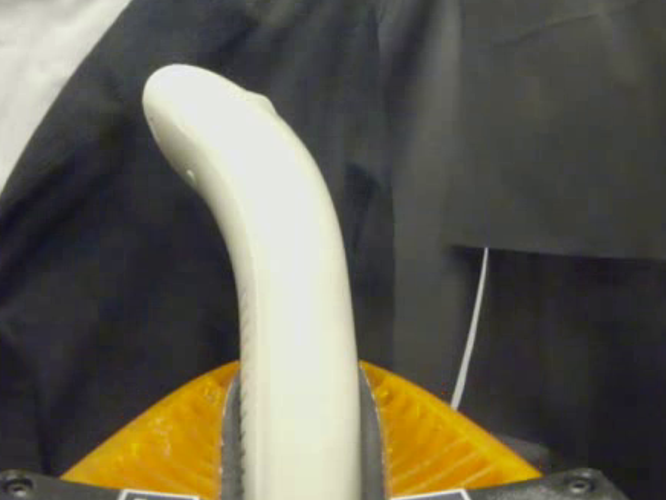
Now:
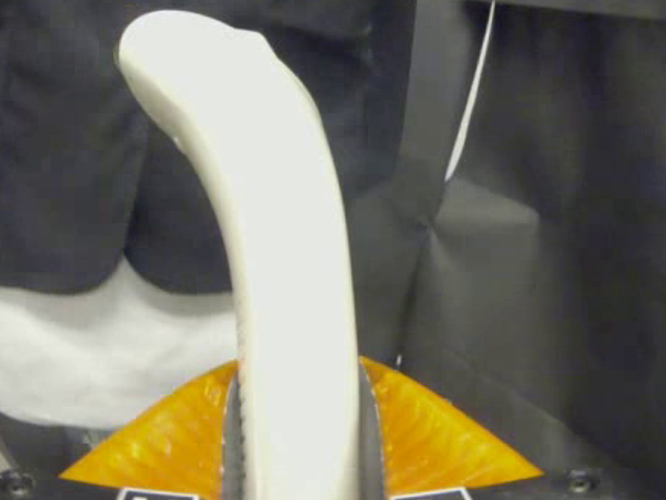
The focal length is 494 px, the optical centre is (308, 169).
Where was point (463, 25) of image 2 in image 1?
[454, 272]
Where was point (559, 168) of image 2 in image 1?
[571, 422]
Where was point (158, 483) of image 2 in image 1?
on the gripper
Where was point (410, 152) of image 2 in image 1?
hidden
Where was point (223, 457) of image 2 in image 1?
on the gripper
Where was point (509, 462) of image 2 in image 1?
on the gripper
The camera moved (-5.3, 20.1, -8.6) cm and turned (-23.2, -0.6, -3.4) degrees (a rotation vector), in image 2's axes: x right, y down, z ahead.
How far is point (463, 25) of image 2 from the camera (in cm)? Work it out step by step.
Same point in image 1: (454, 272)
Lens distortion: too large to triangulate
Estimated depth ≈ 91.3 cm
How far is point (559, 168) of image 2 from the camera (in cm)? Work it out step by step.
Same point in image 1: (571, 422)
Lens distortion: too large to triangulate
Estimated depth ≈ 77.2 cm
